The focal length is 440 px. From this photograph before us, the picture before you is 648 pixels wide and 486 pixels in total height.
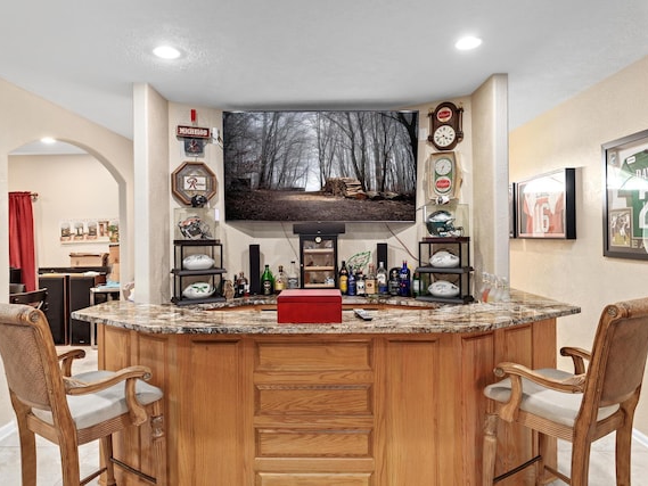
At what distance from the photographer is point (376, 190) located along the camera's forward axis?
13.1 ft

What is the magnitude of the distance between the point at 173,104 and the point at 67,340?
368 centimetres

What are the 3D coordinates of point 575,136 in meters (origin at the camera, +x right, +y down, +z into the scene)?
(2.20, -0.94, 3.87)

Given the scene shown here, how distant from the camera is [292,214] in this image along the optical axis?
4027 mm

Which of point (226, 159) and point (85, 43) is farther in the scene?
point (226, 159)

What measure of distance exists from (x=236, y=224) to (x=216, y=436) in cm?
236

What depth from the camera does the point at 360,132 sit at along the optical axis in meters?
3.90

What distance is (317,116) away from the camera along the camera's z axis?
3871 millimetres

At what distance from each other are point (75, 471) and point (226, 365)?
74 cm

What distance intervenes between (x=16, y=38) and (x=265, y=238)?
242 cm

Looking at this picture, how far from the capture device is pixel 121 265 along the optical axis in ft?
18.0

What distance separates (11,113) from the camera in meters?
3.39

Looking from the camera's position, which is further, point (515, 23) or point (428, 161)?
point (428, 161)

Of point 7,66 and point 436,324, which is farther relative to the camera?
point 7,66

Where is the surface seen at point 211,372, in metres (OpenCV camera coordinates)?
(-0.56, 0.64, 2.16)

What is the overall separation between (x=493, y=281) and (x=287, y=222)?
1.92m

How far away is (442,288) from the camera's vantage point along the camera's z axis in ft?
12.2

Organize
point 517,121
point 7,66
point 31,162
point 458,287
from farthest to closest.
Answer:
1. point 31,162
2. point 517,121
3. point 458,287
4. point 7,66

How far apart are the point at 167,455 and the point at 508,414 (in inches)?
65.6

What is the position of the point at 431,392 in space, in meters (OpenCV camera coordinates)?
(0.52, 0.73, 2.15)

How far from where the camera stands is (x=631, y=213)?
320cm

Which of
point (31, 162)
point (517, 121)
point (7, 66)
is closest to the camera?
point (7, 66)

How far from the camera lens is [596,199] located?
3658 mm
